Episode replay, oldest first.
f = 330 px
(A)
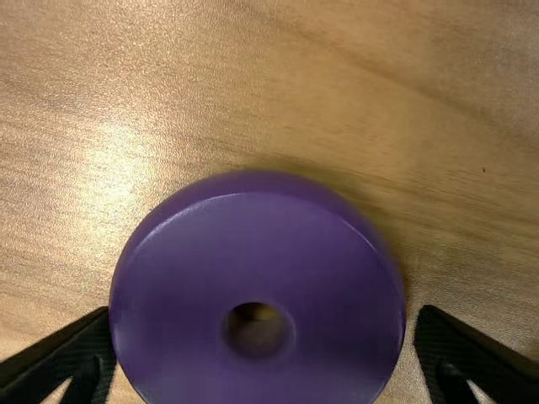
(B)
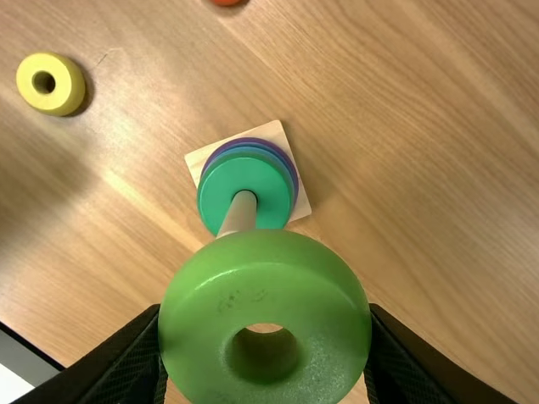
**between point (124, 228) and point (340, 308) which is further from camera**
Point (124, 228)

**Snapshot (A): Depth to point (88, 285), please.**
About 10.2 cm

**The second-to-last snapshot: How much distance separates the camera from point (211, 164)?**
About 9.2 cm

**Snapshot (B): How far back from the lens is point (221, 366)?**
About 8.0 cm

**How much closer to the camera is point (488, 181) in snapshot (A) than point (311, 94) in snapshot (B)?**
19.0 cm

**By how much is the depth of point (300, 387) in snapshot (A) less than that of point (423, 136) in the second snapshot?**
21.1 cm

